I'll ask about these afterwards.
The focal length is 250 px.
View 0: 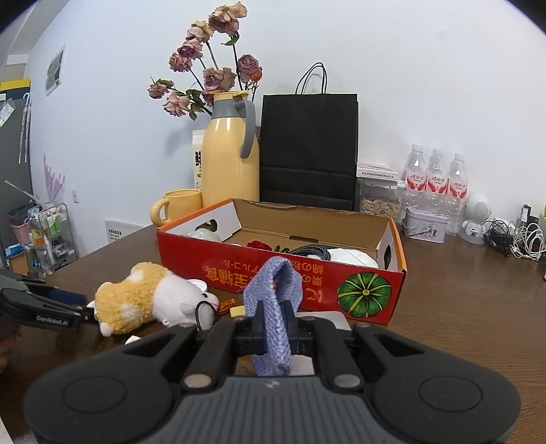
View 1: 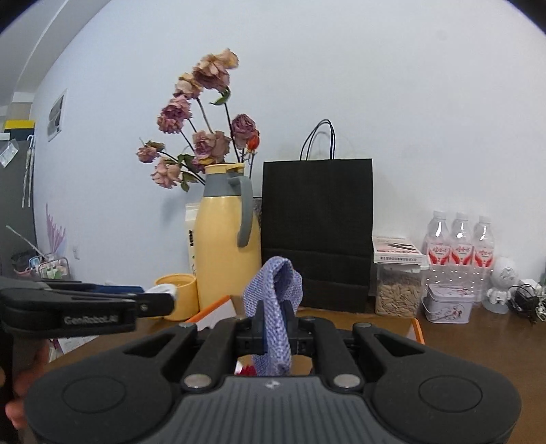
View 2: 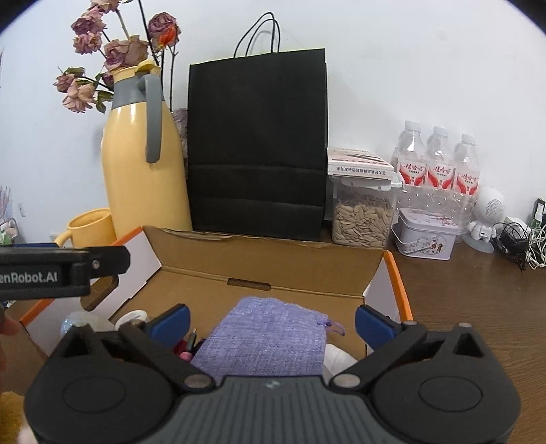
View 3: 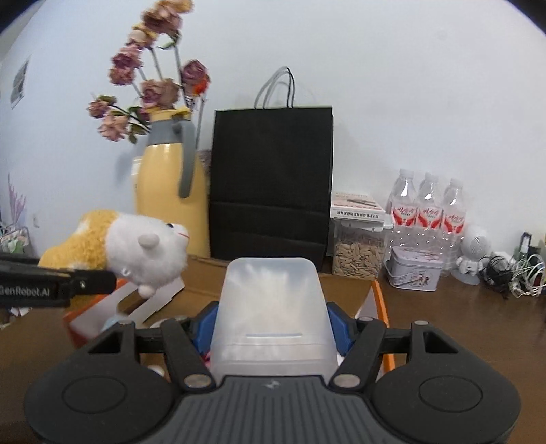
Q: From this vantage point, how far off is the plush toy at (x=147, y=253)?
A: 0.166 m
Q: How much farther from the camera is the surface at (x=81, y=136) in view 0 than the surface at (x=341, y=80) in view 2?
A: 0.654 m
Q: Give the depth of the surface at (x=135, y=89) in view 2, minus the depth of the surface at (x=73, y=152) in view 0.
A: -0.856 m
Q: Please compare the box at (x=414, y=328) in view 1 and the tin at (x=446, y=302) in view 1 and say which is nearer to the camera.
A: the box
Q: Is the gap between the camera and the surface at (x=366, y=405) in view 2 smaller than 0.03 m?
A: no
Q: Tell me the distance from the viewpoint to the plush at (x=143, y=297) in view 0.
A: 0.235 m
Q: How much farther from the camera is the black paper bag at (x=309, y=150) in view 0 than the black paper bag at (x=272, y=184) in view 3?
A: 0.105 m
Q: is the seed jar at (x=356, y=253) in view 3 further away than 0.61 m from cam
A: no
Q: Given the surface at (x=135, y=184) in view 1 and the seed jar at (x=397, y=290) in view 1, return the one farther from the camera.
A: the surface at (x=135, y=184) in view 1
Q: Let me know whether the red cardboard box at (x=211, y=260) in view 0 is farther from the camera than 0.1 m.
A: yes
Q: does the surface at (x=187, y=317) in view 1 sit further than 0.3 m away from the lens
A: yes
